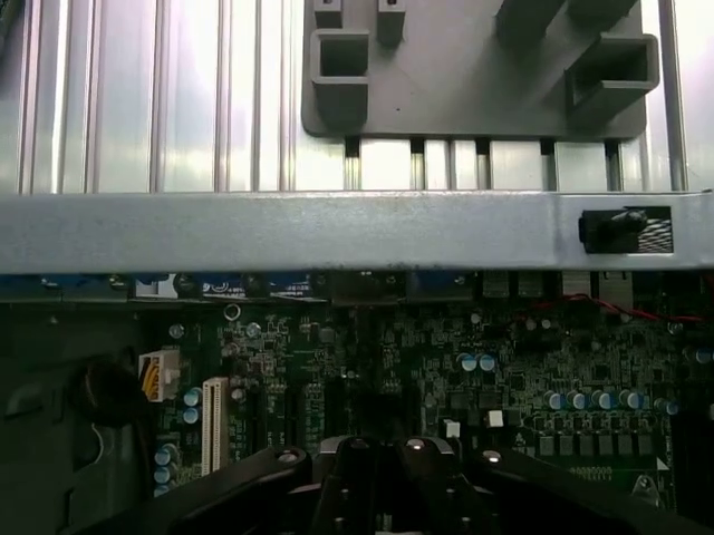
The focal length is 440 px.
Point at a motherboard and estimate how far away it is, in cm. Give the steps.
Position in the image: (566, 383)
Endpoints: (176, 392), (679, 405)
Apparent span = √((679 - 176)² + (405 - 392)²) = 503 px
Real span ≈ 26.6 cm
Depth = focal length × real span / apparent span = 440 × 26.6 / 503 = 23.3 cm
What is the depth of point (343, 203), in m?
0.089
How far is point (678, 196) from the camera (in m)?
0.091
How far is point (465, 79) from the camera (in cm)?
26.4
